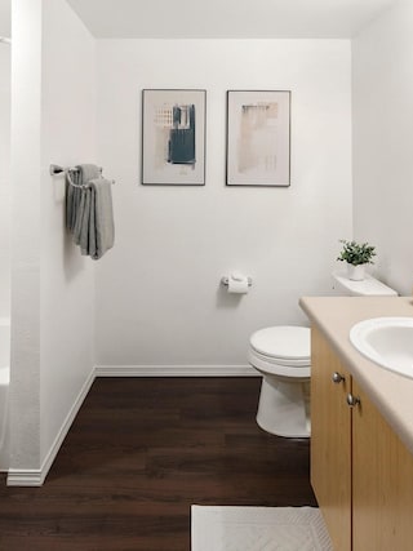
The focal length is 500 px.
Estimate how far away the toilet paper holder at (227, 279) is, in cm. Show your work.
Edges: (220, 280), (252, 281)
True span: about 21.7 cm
Span in pixels = sqrt((252 - 220)^2 + (281 - 280)^2) = 32 px
Distance from the camera = focal length * true span / span in pixels = 500 * 21.7 / 32 = 339.1 cm
